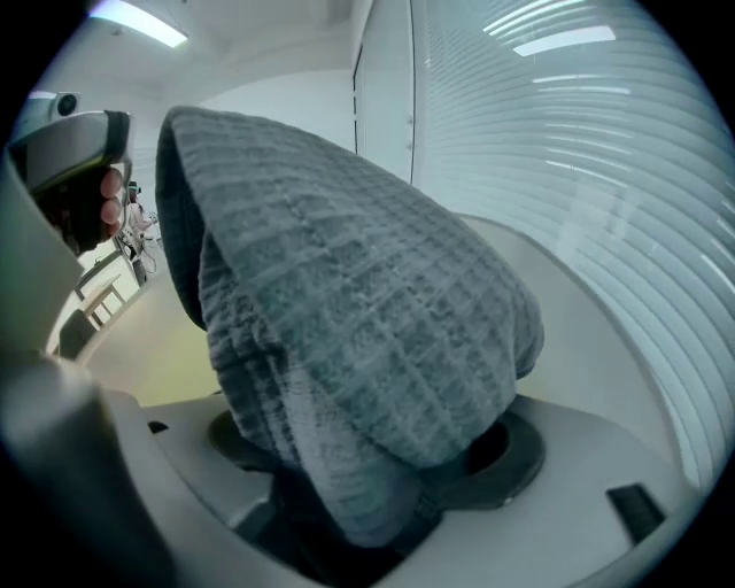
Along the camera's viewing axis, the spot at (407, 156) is fifty-five centimetres out.
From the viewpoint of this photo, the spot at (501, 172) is twenty-five centimetres away.
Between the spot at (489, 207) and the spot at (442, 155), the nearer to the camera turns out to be the spot at (489, 207).
